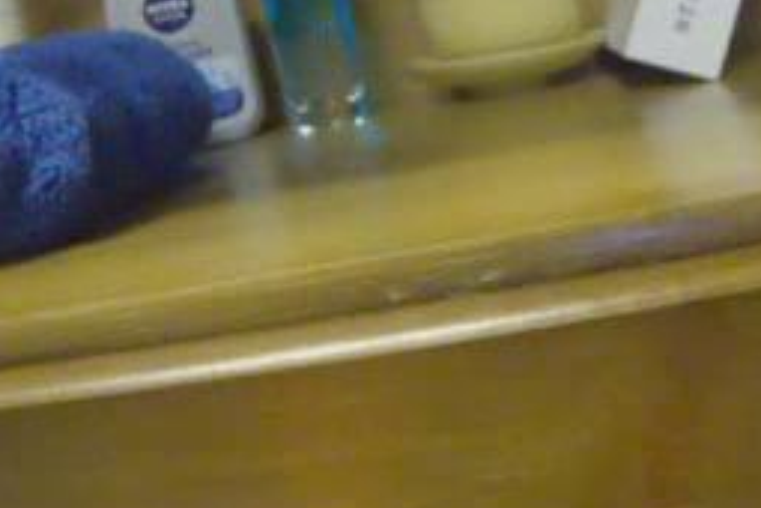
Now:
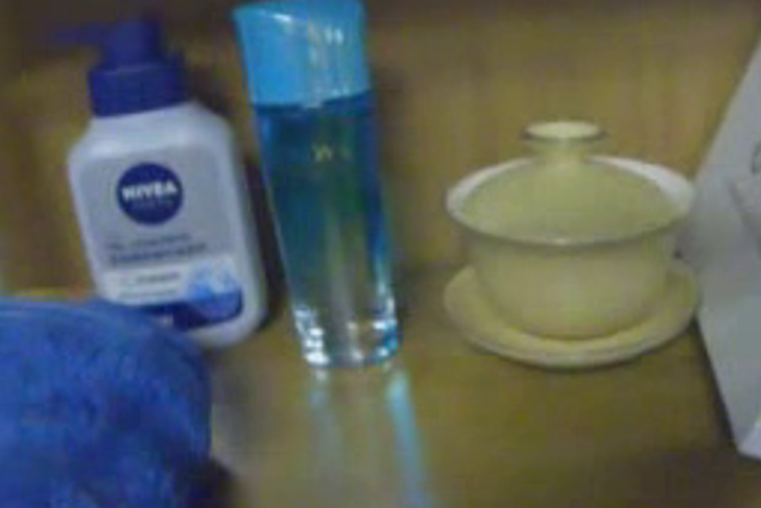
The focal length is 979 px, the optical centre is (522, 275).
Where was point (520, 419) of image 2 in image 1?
[463, 108]
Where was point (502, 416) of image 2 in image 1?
[449, 110]
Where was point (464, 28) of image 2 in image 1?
out of view
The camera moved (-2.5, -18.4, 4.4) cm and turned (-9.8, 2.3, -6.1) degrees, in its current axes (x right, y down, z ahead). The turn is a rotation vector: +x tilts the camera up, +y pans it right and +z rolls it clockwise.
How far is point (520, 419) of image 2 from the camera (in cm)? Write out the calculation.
In image 1: (463, 108)
Lens distortion: too large to triangulate
Depth by eye: about 29.7 cm
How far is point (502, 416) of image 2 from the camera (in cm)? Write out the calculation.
In image 1: (449, 110)
Lens distortion: too large to triangulate
Depth by eye: about 29.9 cm
